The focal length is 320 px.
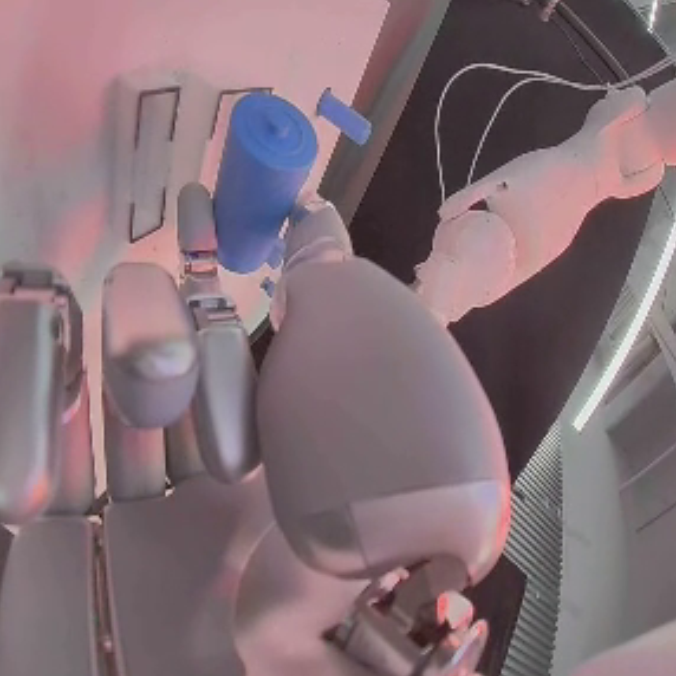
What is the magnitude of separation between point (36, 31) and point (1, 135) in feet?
0.09

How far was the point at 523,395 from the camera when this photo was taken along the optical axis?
3.753 feet

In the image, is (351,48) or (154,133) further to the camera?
(351,48)

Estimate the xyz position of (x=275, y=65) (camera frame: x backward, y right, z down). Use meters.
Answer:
(-0.150, -0.031, -0.123)

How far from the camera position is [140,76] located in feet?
0.27

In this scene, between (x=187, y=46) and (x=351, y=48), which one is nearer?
(x=187, y=46)

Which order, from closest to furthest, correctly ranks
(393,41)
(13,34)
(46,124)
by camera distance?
(13,34) < (46,124) < (393,41)

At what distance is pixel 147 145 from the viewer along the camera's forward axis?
95 millimetres

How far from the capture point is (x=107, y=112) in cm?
7.8

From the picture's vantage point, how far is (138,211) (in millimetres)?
109

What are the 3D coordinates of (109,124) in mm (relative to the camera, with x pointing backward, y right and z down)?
(-82, -79, -60)

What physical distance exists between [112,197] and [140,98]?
0.124 ft

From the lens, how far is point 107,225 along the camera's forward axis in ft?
0.35

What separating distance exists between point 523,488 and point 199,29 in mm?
1424

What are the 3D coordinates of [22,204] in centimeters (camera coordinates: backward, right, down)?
(-6.4, -10.0, -3.1)

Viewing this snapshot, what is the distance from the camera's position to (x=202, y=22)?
92 mm

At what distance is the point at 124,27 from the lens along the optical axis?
0.07 meters

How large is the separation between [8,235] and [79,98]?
0.04 m

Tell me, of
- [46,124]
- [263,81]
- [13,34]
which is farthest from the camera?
[263,81]

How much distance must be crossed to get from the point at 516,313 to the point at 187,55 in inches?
46.32

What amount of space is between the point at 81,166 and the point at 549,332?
1280mm

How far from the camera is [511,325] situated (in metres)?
1.07
